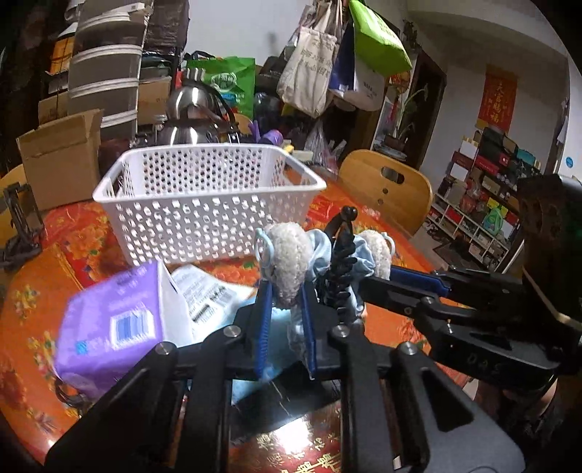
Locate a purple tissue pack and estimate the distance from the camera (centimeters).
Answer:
(109, 324), 10.9 centimeters

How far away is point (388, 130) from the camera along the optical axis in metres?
2.082

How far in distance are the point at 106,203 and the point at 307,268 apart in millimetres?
222

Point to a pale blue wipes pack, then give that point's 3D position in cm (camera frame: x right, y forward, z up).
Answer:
(280,345), at (-0.5, 18.2, -10.5)

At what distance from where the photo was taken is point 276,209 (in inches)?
11.28

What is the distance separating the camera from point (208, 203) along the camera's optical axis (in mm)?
237

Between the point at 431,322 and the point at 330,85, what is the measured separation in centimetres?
93.2

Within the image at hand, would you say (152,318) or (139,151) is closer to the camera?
(152,318)

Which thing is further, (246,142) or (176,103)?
(246,142)

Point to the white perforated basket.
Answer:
[204, 204]

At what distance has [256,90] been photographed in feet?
3.613

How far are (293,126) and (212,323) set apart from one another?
1.102m

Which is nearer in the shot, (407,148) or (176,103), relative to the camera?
(176,103)

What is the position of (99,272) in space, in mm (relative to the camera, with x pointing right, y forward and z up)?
(-273, 241, -63)

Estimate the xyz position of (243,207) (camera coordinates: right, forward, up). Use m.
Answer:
(-0.050, 0.261, 0.026)

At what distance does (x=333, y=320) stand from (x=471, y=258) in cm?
283.1

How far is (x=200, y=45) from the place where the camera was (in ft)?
3.129

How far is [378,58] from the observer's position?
0.617m

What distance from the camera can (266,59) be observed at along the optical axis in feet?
3.930

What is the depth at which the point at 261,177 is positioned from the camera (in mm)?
461
